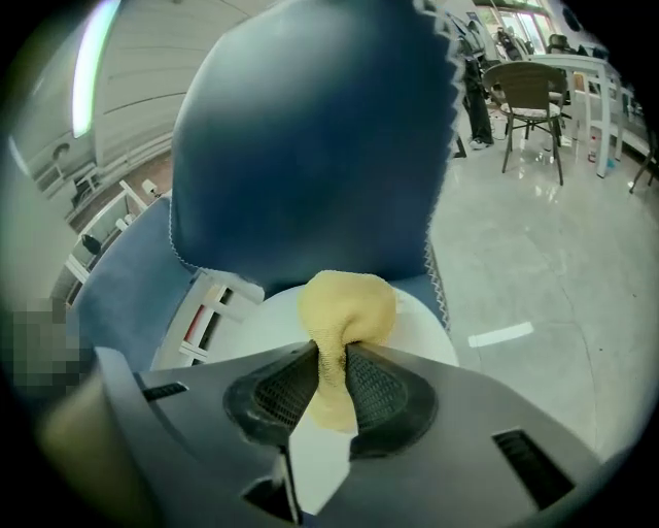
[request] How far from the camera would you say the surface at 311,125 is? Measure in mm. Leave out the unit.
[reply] 82
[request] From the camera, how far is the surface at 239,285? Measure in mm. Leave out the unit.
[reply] 421
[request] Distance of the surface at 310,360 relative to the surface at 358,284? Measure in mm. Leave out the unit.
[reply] 67
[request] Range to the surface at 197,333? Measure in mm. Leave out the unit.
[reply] 1424
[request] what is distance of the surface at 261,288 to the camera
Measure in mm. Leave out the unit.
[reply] 468
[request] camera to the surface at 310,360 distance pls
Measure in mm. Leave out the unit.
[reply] 94
